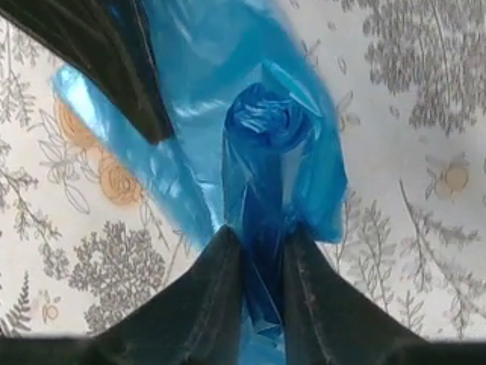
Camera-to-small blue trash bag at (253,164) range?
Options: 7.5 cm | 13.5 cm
13.5 cm
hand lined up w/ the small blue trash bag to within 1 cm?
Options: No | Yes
No
